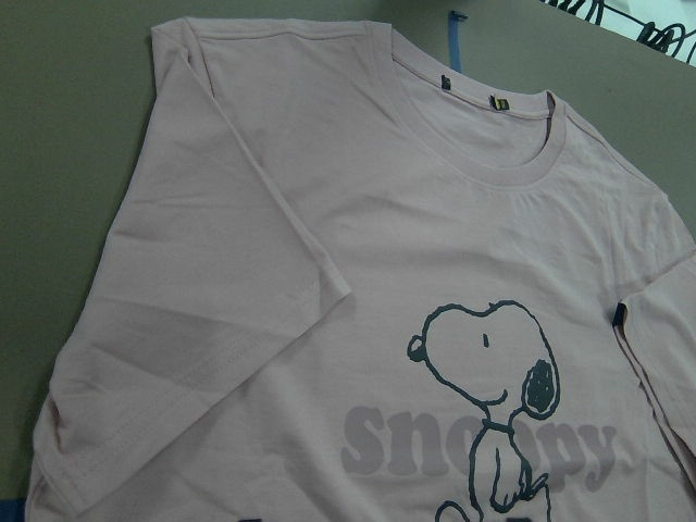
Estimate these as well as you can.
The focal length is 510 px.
[INFO] pixel (x=669, y=488) z-depth: 15 inches.
[INFO] pixel (x=649, y=233) distance from viewpoint: 17 inches.
[INFO] pixel (x=336, y=147) distance from viewpoint: 13 inches.
[INFO] estimated depth of pixel (x=291, y=413): 10 inches.
[INFO] depth of pixel (x=19, y=401): 9 inches.
[INFO] lens-to-pixel (x=630, y=421) distance: 15 inches.
